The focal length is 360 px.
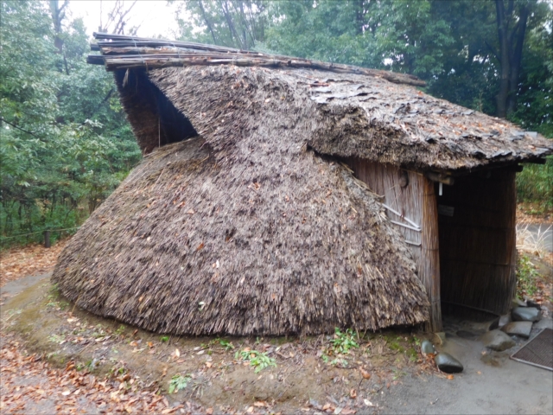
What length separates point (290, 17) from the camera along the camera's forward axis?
14.9 meters

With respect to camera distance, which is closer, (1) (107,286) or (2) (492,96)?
(1) (107,286)

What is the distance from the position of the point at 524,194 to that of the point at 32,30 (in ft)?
55.3

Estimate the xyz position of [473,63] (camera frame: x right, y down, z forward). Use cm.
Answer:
(868, -635, 1591)

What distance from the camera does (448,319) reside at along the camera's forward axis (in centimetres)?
591

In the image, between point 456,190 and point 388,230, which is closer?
point 388,230

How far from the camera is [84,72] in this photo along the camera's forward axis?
13.0 metres

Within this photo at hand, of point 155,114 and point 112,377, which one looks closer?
point 112,377

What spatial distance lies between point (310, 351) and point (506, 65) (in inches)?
627

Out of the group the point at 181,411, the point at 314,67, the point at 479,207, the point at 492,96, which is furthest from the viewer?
the point at 492,96

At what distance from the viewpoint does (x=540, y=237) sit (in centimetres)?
937

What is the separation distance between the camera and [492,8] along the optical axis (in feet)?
49.2

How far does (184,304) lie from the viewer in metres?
4.30

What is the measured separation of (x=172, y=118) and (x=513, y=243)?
274 inches

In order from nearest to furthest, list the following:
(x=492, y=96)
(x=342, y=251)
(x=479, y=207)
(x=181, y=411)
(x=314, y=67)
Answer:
(x=181, y=411)
(x=342, y=251)
(x=479, y=207)
(x=314, y=67)
(x=492, y=96)

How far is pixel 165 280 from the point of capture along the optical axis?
14.6 ft

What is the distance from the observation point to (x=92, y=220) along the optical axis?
6469 mm

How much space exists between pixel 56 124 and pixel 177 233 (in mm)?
8473

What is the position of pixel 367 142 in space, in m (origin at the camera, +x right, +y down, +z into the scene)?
(1.18, -0.85, 4.67)

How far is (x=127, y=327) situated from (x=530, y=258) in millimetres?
8304

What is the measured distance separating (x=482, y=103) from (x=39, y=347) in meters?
17.7

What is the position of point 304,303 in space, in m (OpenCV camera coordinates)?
(0.33, 1.12, 4.18)

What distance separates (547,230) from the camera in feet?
33.1
